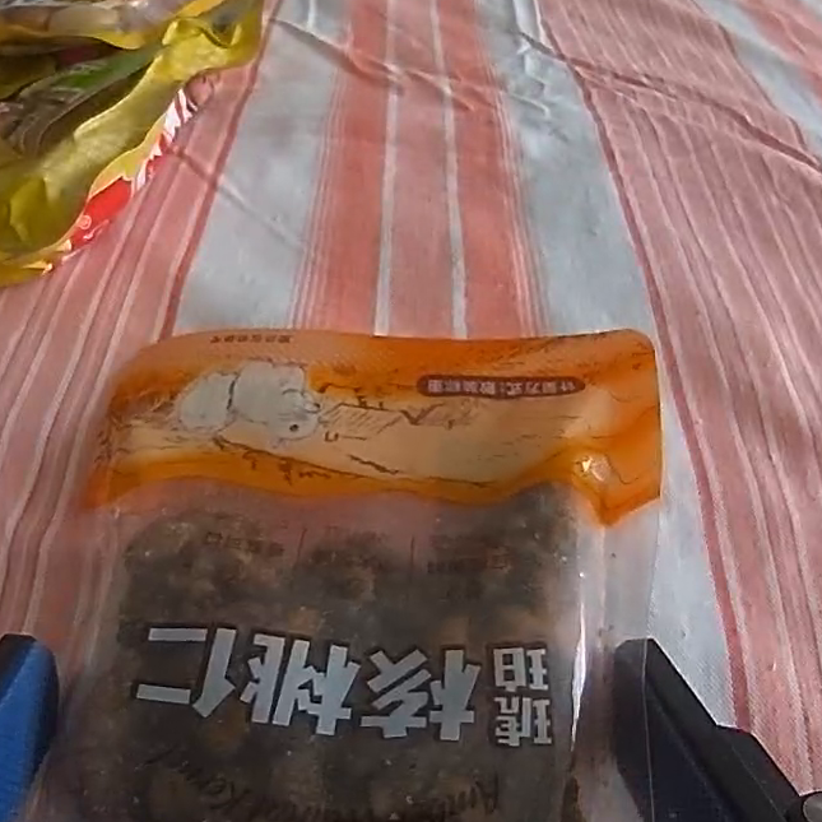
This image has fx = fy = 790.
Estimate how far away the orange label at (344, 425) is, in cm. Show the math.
Real size ~ 10.6 cm
Edges: (105, 425), (659, 427)
Size in the image = sqrt((659 - 105)**2 + (427 - 425)**2) = 554 px
Distance from the camera = focal length * real size / size in the image = 790 * 10.6 / 554 = 15.1 cm
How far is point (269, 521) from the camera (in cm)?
12.4
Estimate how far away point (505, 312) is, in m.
0.17
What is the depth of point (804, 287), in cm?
18.1
